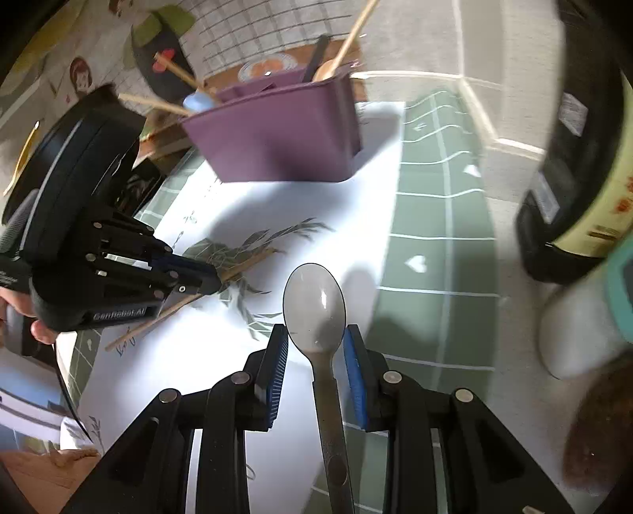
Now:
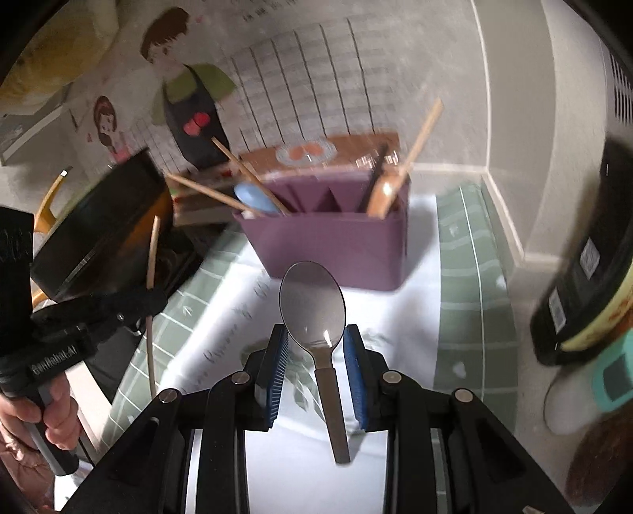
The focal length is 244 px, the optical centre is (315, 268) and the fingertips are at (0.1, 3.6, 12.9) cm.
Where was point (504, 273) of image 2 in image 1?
[476, 162]
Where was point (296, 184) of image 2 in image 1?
[243, 86]
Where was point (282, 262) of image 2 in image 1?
[227, 161]
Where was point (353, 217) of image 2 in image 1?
[281, 89]
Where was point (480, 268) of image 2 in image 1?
[448, 158]
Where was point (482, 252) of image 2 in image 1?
[450, 144]
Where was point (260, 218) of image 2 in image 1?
[201, 117]
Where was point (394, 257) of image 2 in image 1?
[333, 133]
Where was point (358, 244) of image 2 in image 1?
[291, 122]
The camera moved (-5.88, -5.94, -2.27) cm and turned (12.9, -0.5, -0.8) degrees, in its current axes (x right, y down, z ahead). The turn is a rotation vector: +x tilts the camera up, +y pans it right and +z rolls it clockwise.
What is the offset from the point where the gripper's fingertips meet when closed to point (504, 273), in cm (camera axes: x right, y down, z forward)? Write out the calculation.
Same point in image 1: (476, 162)
Lens distortion: too large to triangulate
Depth ≈ 21.0 cm
Right of the camera ≈ 20.8 cm
Down from the camera ≈ 0.5 cm
From the fingertips = (right, down, depth) - fingertips = (20.8, 0.5, 21.0) - (0.1, 3.6, 12.9) = (20.7, -3.1, 8.1) cm
Between the fingers? no
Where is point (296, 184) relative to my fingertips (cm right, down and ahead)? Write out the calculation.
Same point in image 1: (243, 86)
Lens distortion: too large to triangulate
Depth ≈ 29.2 cm
Right of the camera ≈ -2.4 cm
Down from the camera ≈ -10.4 cm
From the fingertips = (right, down, depth) - fingertips = (-2.4, -10.4, 29.2) - (0.1, 3.6, 12.9) = (-2.5, -14.0, 16.3) cm
Between the fingers? no
